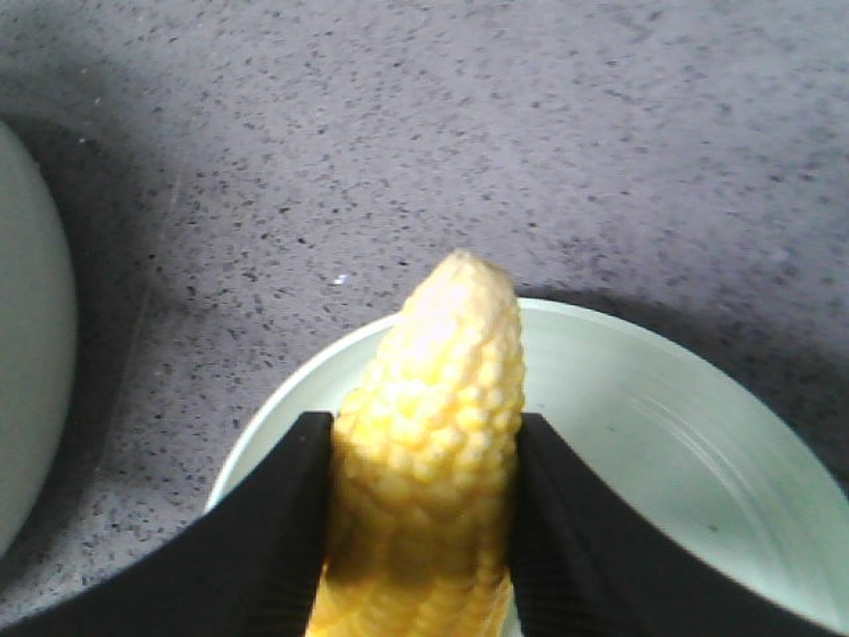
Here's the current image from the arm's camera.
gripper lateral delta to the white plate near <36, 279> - 13 cm to the left
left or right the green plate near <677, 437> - right
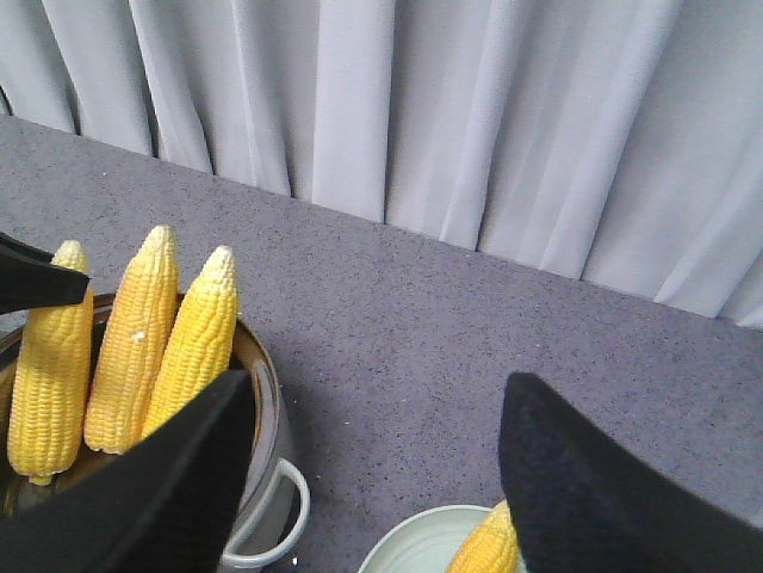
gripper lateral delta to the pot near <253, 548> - 8 cm to the left
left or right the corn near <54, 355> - left
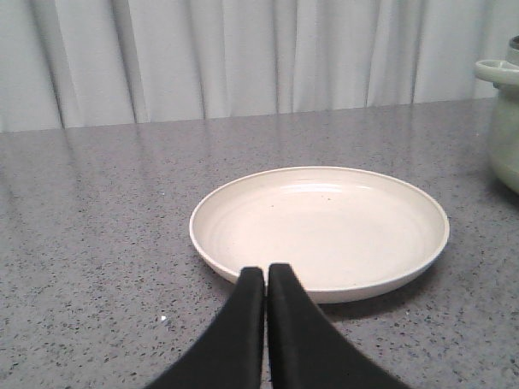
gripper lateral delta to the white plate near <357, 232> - 8 cm to the right
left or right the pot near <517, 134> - right
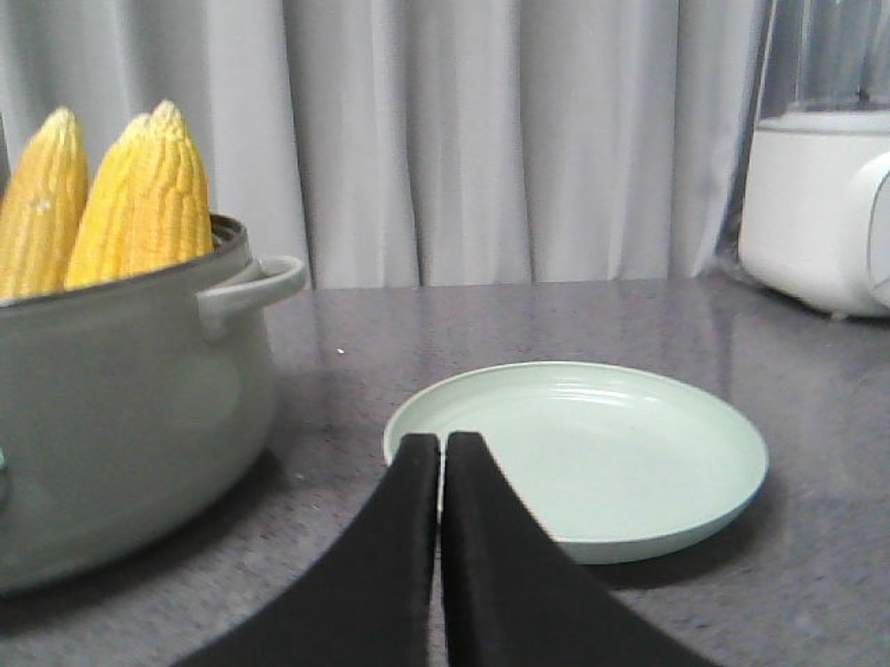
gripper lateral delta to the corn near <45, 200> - 24 cm to the left
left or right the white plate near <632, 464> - right
